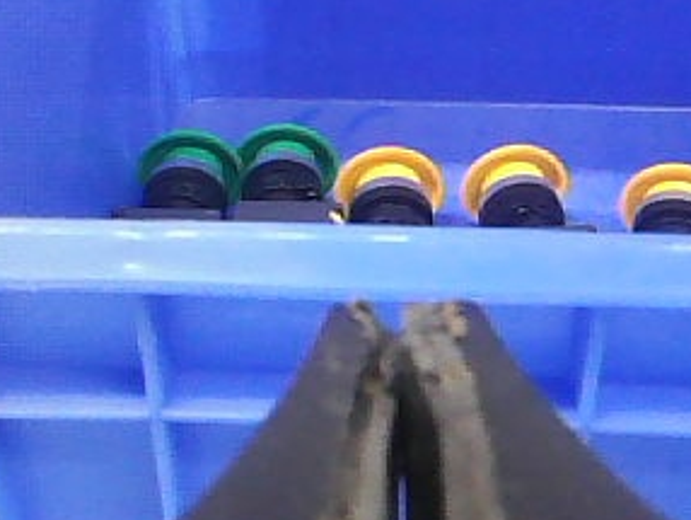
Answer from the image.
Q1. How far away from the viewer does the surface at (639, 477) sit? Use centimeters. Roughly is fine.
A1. 19 cm

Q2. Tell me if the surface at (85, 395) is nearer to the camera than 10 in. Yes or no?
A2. yes

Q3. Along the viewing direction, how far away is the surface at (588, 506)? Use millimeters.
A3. 80 mm

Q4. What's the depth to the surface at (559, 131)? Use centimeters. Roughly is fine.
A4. 49 cm

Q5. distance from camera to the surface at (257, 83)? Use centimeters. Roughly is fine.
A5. 50 cm

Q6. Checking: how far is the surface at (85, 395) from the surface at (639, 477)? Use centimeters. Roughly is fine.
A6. 9 cm

